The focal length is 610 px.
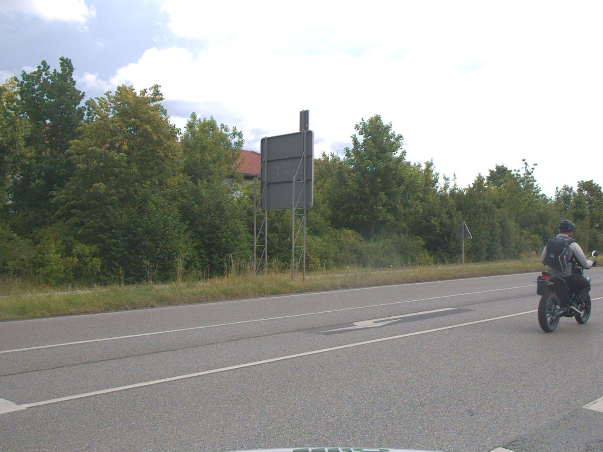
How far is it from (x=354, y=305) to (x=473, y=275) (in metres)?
11.7

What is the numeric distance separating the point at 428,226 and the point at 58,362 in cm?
3241

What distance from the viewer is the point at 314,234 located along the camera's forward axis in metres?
30.0

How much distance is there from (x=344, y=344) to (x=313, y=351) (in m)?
0.57

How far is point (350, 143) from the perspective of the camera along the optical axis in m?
35.1

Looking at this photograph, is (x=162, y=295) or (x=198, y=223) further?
(x=198, y=223)

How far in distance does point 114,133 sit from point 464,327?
18151mm

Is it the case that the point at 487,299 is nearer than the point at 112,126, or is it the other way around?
the point at 487,299

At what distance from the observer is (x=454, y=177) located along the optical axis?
44.9m

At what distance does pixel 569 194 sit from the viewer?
54.8 meters

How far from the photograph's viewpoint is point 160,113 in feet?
85.6

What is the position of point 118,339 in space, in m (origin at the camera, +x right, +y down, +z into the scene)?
(-2.90, 1.72, 9.67)

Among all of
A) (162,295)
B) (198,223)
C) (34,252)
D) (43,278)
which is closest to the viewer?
(162,295)

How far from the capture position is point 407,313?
12.6 meters

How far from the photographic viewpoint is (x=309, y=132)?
19.8 metres

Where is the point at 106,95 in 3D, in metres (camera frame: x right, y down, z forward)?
(-7.86, -5.04, 24.60)

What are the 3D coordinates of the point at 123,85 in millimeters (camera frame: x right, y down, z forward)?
(-7539, -5657, 25810)

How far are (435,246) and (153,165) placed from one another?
19561 mm

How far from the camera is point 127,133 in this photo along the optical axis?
77.9 ft

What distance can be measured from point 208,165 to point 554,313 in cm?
2233

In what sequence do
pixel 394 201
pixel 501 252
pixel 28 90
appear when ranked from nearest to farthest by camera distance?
pixel 28 90 < pixel 394 201 < pixel 501 252

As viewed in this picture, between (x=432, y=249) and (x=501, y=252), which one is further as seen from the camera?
(x=501, y=252)

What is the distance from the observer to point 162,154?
80.0ft
